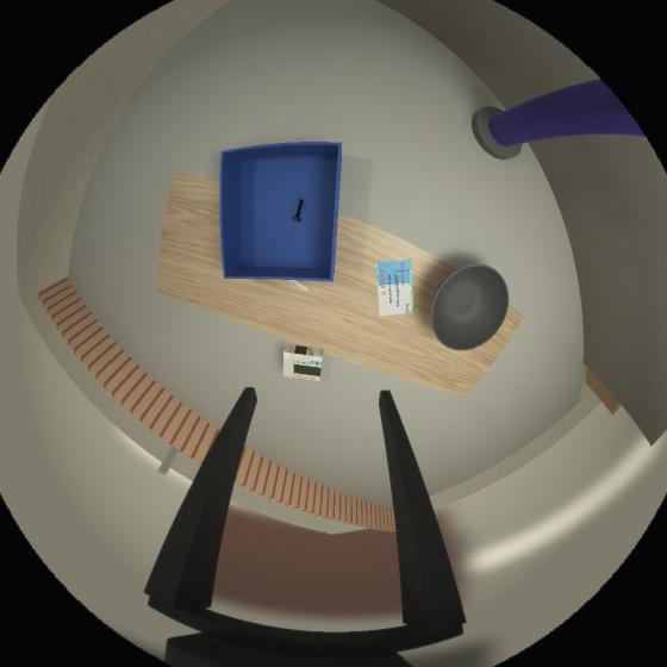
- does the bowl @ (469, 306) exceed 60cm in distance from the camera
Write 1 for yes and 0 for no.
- 0
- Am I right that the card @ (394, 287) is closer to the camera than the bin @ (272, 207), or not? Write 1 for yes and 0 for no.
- 0
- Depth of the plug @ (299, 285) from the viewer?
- About 32.9cm.
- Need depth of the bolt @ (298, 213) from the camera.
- About 27.7cm.
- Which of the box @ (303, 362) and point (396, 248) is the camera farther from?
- The box @ (303, 362).
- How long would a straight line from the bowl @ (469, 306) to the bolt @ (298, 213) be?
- About 30.5cm.
